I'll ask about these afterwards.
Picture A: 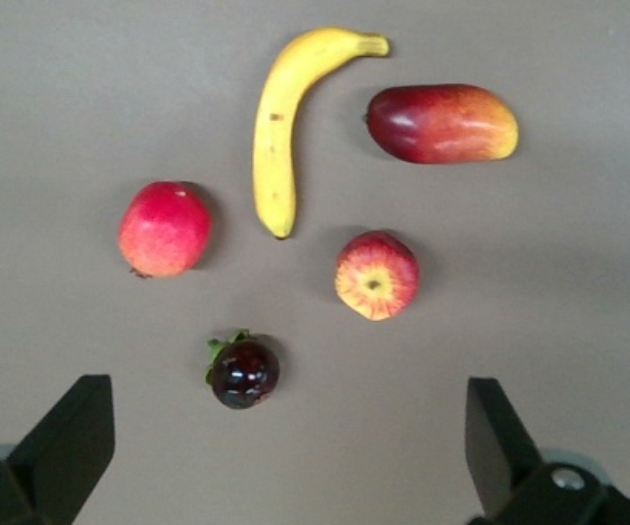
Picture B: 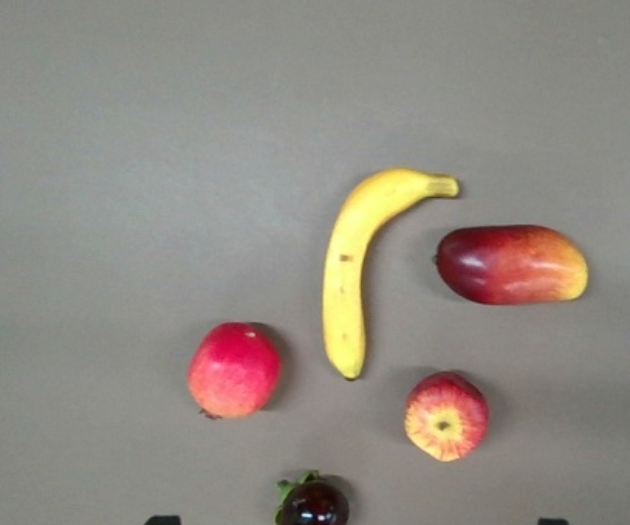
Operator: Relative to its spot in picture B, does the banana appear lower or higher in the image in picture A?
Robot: higher
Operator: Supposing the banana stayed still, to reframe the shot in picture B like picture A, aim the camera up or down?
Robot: down
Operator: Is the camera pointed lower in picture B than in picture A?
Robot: no
